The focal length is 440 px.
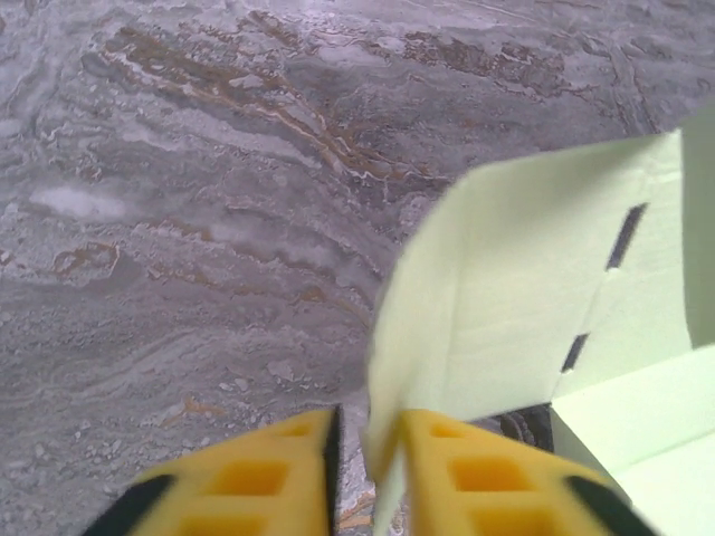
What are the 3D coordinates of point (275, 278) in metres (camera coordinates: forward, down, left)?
(0.185, 0.004, 0.037)

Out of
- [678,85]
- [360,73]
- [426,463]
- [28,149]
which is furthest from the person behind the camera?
[678,85]

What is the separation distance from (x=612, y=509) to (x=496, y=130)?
0.236m

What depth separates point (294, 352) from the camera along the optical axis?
17.5 cm

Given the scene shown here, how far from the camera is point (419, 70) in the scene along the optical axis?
10.10 inches

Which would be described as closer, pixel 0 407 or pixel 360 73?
pixel 0 407

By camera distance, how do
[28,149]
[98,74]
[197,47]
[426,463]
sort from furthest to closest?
[197,47]
[98,74]
[28,149]
[426,463]

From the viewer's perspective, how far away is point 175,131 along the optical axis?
0.197m

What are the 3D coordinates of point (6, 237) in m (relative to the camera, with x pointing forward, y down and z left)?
(0.161, -0.012, 0.132)

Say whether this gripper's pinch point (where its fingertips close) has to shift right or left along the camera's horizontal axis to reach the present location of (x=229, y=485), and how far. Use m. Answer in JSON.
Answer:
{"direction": "left", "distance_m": 0.021}

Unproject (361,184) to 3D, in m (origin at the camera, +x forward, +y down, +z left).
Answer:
(0.214, -0.041, 0.001)

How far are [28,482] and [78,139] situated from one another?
0.131 metres

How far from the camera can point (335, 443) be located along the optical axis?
8.3 cm

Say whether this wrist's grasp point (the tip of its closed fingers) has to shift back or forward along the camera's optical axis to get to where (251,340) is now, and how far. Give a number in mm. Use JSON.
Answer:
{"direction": "forward", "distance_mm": 80}

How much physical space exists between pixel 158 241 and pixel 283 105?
0.093m

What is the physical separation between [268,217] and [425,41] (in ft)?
0.523

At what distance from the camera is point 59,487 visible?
0.138 meters

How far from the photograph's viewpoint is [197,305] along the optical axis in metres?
0.171

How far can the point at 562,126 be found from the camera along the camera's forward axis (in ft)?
0.903

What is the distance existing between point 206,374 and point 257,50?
0.166m

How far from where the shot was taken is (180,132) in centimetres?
19.7

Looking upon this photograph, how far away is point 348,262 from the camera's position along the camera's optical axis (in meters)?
0.197

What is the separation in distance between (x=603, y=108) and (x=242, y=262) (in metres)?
0.263

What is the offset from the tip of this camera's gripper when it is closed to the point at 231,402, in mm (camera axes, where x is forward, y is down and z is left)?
(69, 15, 50)

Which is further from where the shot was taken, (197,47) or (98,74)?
(197,47)

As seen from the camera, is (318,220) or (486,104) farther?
(486,104)

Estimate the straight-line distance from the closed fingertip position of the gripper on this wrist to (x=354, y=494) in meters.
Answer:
0.085
